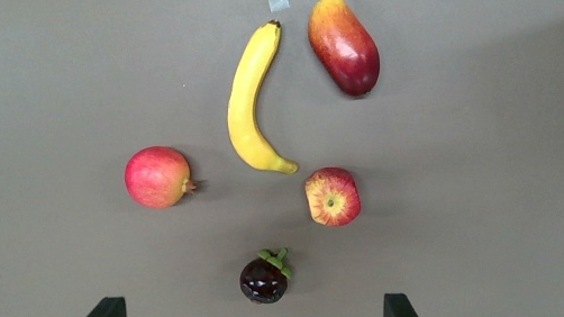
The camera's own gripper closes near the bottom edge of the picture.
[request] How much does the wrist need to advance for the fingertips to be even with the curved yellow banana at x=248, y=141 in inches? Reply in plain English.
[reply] The fingertips would draw even with the curved yellow banana at x=248, y=141 after a forward move of 14.8 in.
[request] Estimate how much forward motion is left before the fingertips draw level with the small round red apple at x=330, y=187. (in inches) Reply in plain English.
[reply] The along-axis distance from the fingertips to the small round red apple at x=330, y=187 works out to 13.7 in.
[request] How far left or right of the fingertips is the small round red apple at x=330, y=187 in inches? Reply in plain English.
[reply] The side offset from the fingertips to the small round red apple at x=330, y=187 works out to 2.5 in right.
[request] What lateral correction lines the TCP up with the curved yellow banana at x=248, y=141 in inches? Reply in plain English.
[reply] The sideways correction needed to align the end effector with the curved yellow banana at x=248, y=141 is 1.4 in left.
